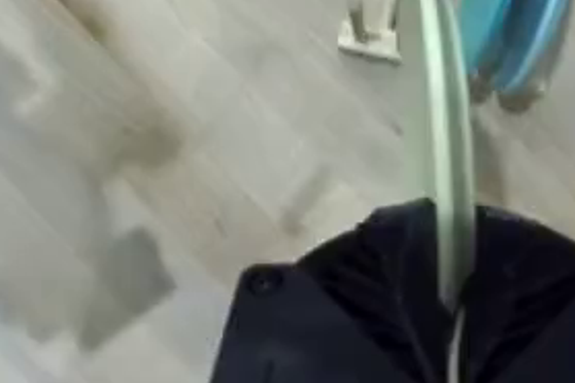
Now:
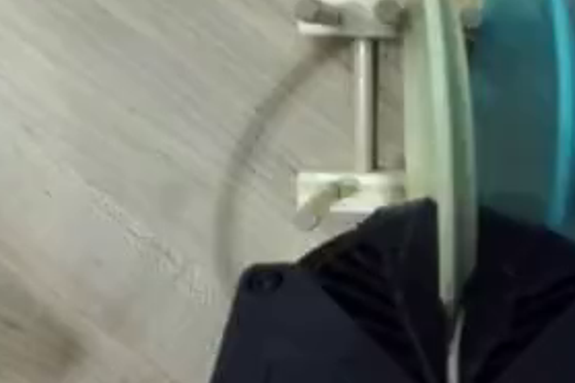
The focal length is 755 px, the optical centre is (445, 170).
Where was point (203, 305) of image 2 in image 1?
[265, 131]
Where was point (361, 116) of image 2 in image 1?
[392, 11]
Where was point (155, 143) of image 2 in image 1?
[253, 18]
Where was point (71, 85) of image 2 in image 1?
out of view
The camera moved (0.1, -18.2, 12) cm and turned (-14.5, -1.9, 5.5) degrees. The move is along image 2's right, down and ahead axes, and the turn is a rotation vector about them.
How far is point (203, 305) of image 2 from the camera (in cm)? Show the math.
Same point in image 1: (265, 131)
Lens distortion: small
Corrected for the turn = (265, 131) rotated by (14.5, 1.9, -5.5) degrees = (272, -49)
Parallax in y = -49 - 305 = -354 px
Pixels from centre = -49 - 170 = -219 px
Depth = (focal length · move down - pixels from centre · move ahead) / parallax = (755 · (-18.2) - (-219) · 12) / (-354) = (-13741 - (-2628)) / (-354) = -11113 / (-354) = 31.4 cm
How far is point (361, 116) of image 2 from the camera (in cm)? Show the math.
Same point in image 1: (392, 11)
Lens distortion: small
Corrected for the turn = (392, 11) rotated by (14.5, 1.9, -5.5) degrees = (387, -198)
Parallax in y = -198 - 116 = -314 px
Pixels from centre = -198 - 170 = -368 px
Depth = (focal length · move down - pixels from centre · move ahead) / parallax = (755 · (-18.2) - (-368) · 12) / (-314) = (-13741 - (-4416)) / (-314) = -9325 / (-314) = 29.7 cm
